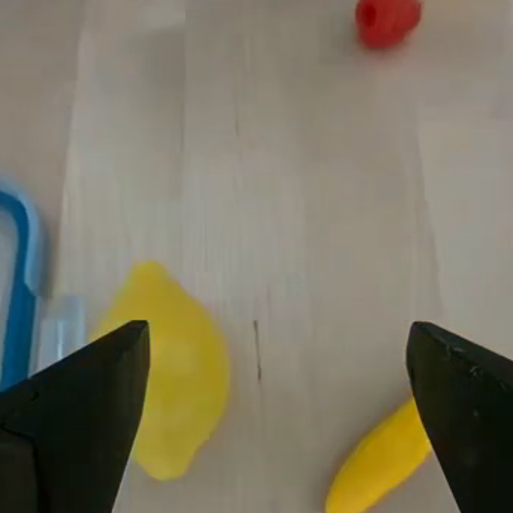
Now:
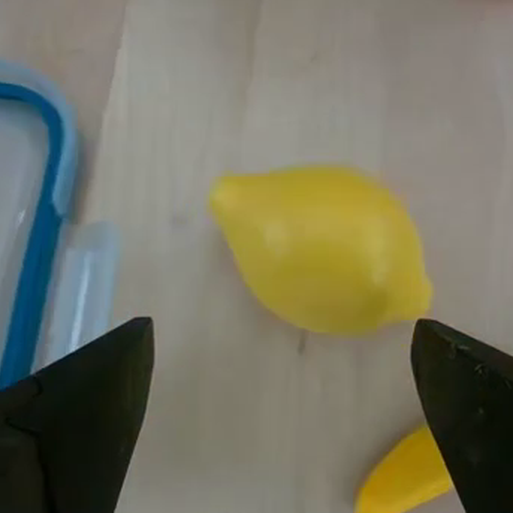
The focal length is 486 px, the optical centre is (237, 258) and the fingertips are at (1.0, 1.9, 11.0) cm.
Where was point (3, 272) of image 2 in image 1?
out of view
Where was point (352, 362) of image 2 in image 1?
[306, 383]
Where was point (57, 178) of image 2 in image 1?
[27, 261]
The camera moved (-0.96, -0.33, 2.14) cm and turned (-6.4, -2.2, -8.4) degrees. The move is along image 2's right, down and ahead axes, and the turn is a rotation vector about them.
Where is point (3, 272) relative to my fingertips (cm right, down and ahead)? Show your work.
Same point in image 1: out of view, so can't triangulate
Estimated depth ≈ 13.9 cm
Right of the camera = (x - centre x) × depth / focal length = (3 - 237) × 13.9 / 486 = -6.7 cm
Down from the camera = (y - centre y) × depth / focal length = (272 - 258) × 13.9 / 486 = 0.4 cm
From the fingertips = (right, down, depth) - fingertips = (-6.7, 0.4, 13.9) - (1.0, 1.9, 11.0) = (-7.7, -1.5, 2.9) cm
Between the fingers? no
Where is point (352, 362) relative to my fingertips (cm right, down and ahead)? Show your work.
Same point in image 1: (306, 383)
Lens distortion: small
Without the rotation = (306, 383) rotated by (6.4, 2.2, 8.4) degrees = (308, 337)
Disparity in x = 308 - 352 = -44 px
Pixels from centre = 308 - 237 = 71 px
Depth = (focal length × move right - pixels from centre × move ahead) / disparity = (486 × (-0.96) - 71 × 2.14) / (-44) = (-466.56 - 151.94) / (-44) = -618.5 / (-44) = 14.1 cm
Right of the camera = (x - centre x) × depth / focal length = (352 - 237) × 14.1 / 486 = 3.3 cm
Down from the camera = (y - centre y) × depth / focal length = (362 - 258) × 14.1 / 486 = 3.0 cm
From the fingertips = (right, down, depth) - fingertips = (3.3, 3.0, 14.1) - (1.0, 1.9, 11.0) = (2.3, 1.1, 3.1) cm
Between the fingers? no
